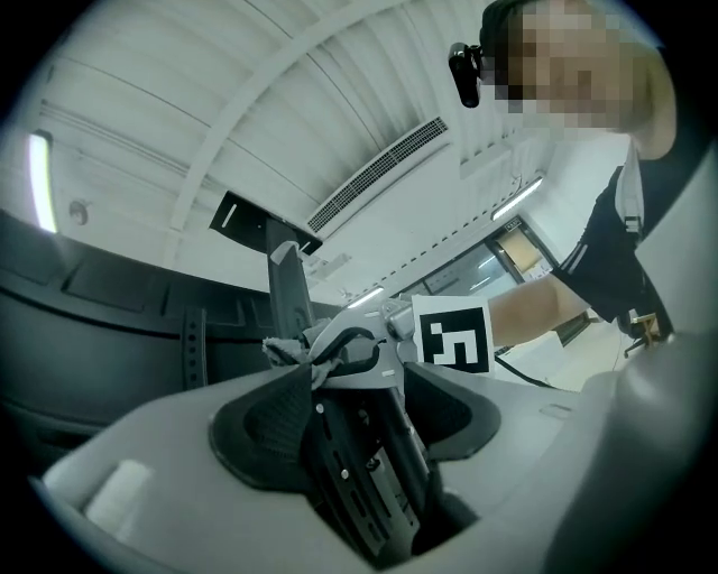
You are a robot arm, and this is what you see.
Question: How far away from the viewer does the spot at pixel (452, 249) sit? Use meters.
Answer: 3.282 meters

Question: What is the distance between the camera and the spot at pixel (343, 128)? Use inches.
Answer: 39.5 inches

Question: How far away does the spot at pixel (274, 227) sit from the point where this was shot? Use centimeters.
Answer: 30.8 centimeters

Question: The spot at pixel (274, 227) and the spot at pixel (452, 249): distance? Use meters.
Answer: 3.728 meters

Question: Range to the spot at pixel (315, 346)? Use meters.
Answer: 0.186 meters

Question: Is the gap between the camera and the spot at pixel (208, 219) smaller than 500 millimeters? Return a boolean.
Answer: false

